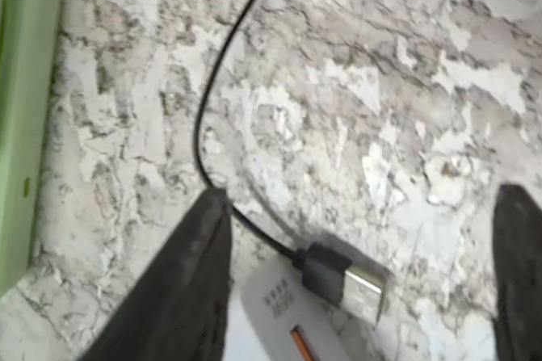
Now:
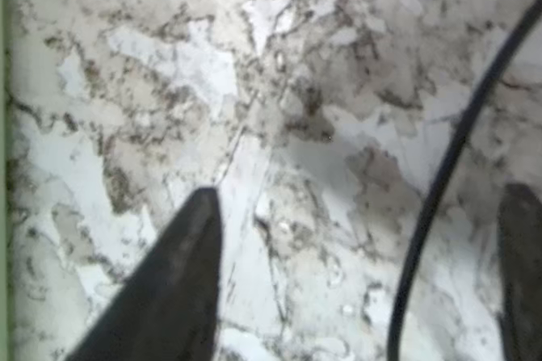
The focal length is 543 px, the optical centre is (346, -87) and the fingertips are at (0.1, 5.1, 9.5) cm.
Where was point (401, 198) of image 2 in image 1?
[221, 75]
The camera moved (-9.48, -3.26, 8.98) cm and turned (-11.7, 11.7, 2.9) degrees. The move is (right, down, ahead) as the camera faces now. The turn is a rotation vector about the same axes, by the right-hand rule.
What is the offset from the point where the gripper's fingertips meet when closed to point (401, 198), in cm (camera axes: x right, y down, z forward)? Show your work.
In image 1: (221, 75)
Lens distortion: small
Without the rotation = (221, 75) rotated by (11.7, -11.7, -2.9) degrees = (111, -25)
Parallax in x = 111 - 401 = -290 px
Pixels from centre = 111 - 346 = -235 px
Depth = (focal length * move right - pixels from centre * move ahead) / parallax = (543 * (-9.48) - (-235) * 8.98) / (-290) = (-5147.64 - (-2110.3)) / (-290) = -3037.34 / (-290) = 10.5 cm
Right of the camera: about 1.1 cm
Down from the camera: about 5.1 cm
Offset = (right, down, depth) - fingertips = (1.1, 5.1, 10.5) - (0.1, 5.1, 9.5) = (1.0, 0.0, 1.0) cm
Would closing now pinch that exact spot? maybe
